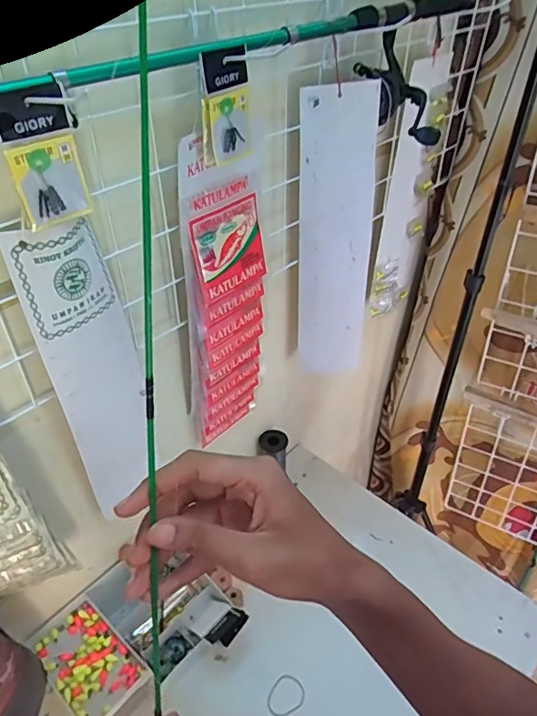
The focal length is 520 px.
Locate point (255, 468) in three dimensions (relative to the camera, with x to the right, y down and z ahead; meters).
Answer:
(-0.008, 0.065, 0.301)

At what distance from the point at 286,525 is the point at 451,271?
79.8 centimetres

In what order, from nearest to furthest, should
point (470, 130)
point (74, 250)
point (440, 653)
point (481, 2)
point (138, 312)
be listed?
point (440, 653) < point (74, 250) < point (138, 312) < point (481, 2) < point (470, 130)

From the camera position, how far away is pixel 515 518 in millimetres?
1087

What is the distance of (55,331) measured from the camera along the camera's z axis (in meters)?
0.452

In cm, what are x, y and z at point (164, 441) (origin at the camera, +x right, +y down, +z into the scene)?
(-13.3, 10.6, 65.9)

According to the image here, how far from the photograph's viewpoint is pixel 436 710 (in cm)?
34.2

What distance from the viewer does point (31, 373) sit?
1.609ft

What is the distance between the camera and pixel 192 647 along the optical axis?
71.5 centimetres

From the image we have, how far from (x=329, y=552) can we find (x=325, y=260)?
0.474 meters

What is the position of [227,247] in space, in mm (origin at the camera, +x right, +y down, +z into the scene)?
(-44, -121, 566)

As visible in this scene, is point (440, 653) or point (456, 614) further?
point (456, 614)

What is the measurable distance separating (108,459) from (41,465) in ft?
0.262

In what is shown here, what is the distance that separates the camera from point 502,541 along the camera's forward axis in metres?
1.209

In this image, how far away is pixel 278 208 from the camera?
2.127 feet

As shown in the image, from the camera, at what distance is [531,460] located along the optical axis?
3.363ft

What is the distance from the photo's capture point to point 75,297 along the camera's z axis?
1.473 ft

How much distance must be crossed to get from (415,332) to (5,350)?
2.720 ft

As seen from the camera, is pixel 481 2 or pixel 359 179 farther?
pixel 481 2

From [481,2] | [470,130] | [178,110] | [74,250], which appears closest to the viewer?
[74,250]

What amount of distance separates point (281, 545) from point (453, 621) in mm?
619

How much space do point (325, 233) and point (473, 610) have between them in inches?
23.36

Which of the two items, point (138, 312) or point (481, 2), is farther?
point (481, 2)
